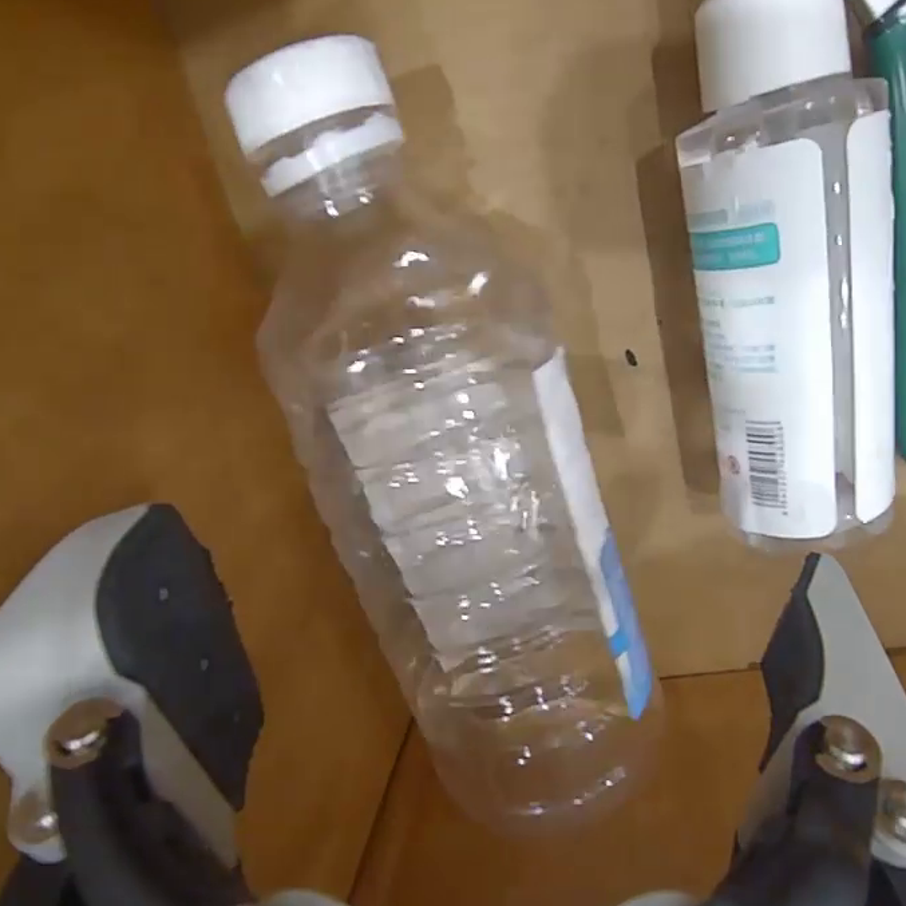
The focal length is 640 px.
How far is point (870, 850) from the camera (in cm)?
7.2
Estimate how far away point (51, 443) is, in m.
0.111
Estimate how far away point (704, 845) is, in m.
0.169
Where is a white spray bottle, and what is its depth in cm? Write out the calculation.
Position in the image: (786, 167)
Edge pixels: (683, 186), (890, 179)
Size in pixels = sqrt((890 - 683)^2 + (186 - 179)^2) = 207 px
Actual size: about 3.9 cm
Depth = focal length * actual size / size in pixels = 640 * 3.9 / 207 = 12.1 cm
